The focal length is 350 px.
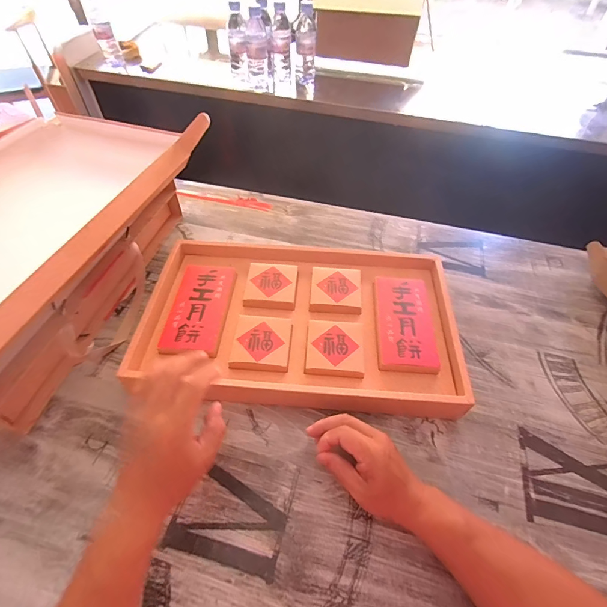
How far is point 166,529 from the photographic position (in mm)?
415

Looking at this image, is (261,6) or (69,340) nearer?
(69,340)

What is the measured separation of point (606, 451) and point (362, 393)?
353 millimetres

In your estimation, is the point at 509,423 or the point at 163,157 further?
the point at 163,157

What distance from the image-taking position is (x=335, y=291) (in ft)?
1.92

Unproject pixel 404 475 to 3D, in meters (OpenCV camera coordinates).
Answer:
(0.113, 0.193, 0.392)

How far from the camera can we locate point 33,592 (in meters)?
0.38

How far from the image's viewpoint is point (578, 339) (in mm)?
600

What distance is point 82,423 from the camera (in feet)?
1.61

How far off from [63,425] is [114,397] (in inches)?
2.79

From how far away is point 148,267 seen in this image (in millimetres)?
683

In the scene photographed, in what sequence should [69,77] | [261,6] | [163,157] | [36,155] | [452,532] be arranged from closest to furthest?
[452,532] → [163,157] → [36,155] → [261,6] → [69,77]

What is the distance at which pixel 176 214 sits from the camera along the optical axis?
77.8 cm

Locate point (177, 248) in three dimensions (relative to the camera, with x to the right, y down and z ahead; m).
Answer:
(-0.227, -0.099, 0.629)

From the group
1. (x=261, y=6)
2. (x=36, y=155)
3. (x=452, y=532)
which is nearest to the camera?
(x=452, y=532)

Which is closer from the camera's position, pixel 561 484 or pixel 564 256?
pixel 561 484

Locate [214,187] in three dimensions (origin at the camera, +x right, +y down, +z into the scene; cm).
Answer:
(-21.7, -28.3, 85.4)

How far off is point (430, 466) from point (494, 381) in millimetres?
180

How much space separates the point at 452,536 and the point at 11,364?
57.3cm

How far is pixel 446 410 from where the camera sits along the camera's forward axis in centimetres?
47.9

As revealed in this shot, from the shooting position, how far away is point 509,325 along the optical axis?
24.07 inches

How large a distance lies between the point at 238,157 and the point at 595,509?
1.63m

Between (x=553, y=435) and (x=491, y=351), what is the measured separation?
14.3cm
